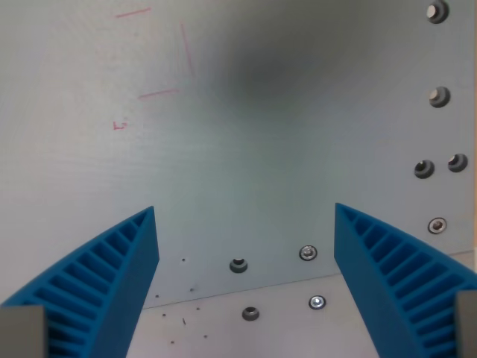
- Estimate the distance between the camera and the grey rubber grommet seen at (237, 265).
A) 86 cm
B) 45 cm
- B
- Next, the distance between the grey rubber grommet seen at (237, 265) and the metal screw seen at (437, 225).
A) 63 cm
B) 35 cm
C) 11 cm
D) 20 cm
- D
